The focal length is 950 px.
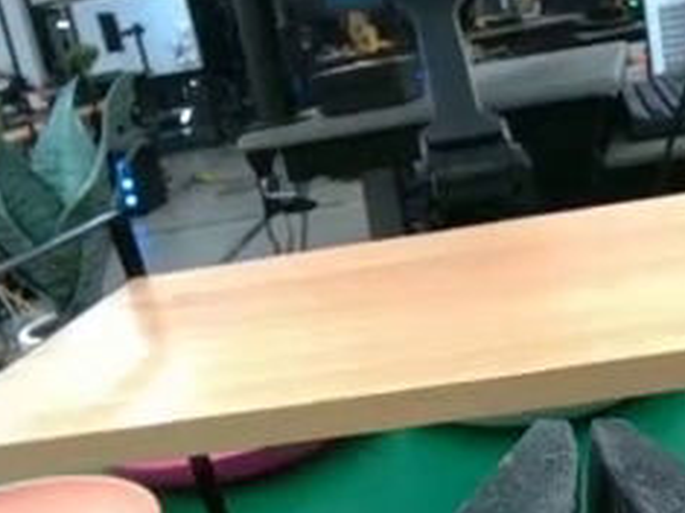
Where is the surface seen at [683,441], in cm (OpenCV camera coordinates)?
(18.7, 10.1, 49.2)

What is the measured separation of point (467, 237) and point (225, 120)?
155.52 inches

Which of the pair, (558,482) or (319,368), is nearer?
(558,482)

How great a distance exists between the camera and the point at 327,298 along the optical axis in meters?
0.377

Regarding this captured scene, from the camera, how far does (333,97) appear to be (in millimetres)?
1213

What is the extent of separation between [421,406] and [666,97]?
0.996m

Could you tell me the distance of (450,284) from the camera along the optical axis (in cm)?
35.9

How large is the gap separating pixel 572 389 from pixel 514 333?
0.039 meters

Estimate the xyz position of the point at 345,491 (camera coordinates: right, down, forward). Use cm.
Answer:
(0.3, 13.3, 53.5)

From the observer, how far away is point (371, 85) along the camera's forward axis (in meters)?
1.188

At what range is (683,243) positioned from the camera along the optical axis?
346mm

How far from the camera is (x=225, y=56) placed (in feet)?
14.058

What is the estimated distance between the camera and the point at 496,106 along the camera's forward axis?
1.054 m

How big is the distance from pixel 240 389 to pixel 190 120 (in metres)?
4.160

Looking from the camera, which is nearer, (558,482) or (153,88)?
(558,482)

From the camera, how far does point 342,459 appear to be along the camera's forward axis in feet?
1.891

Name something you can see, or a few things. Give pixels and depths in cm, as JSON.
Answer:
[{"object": "shelf", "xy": [587, 301], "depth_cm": 30.7}]

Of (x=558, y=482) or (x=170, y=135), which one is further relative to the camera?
(x=170, y=135)
